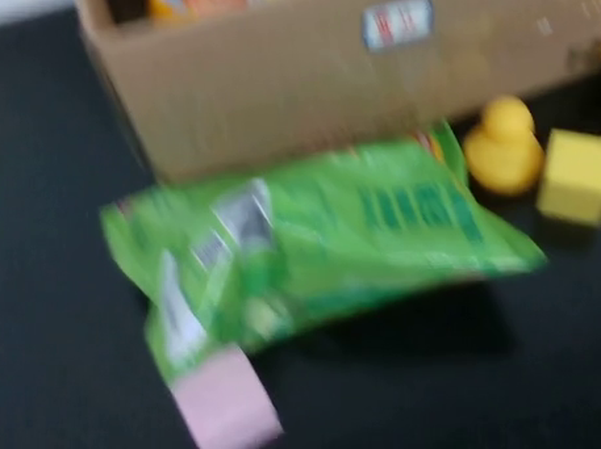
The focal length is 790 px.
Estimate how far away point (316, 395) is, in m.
0.413
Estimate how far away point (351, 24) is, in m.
0.403
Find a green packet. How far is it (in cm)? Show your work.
Position in the image: (250, 259)
Opposite edges: (143, 290), (467, 190)
Span in pixels = sqrt((467 - 143)^2 + (290 - 190)^2) = 339 px
Actual span ≈ 17.6 cm
Distance from the camera = focal length * actual span / span in pixels = 790 * 17.6 / 339 = 41.0 cm
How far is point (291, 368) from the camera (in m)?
0.422
